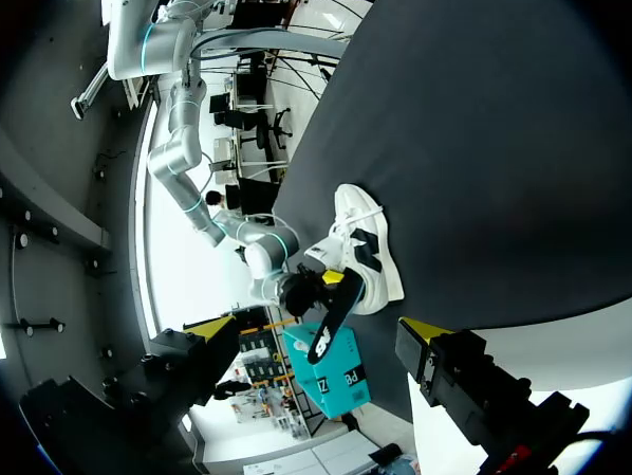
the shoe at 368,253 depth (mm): 424
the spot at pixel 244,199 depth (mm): 2302
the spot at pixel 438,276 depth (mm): 341
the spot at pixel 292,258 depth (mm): 1155
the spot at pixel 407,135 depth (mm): 348
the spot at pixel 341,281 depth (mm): 437
